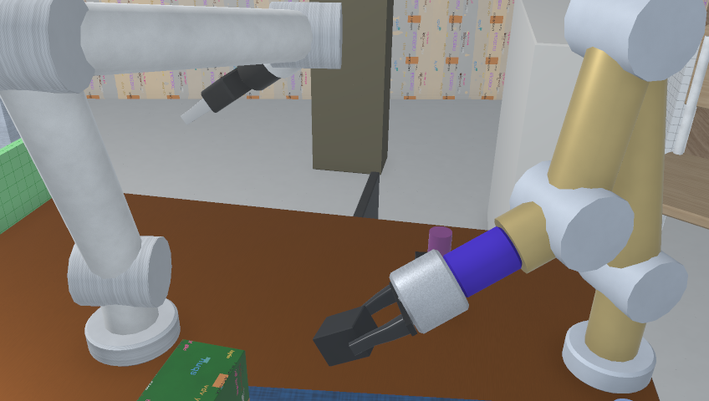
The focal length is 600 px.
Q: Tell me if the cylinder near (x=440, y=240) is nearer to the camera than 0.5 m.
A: No.
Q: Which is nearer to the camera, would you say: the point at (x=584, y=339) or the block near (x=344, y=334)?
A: The block near (x=344, y=334).
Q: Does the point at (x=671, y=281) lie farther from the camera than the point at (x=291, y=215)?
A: No.
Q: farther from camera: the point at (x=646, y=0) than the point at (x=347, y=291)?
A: No.
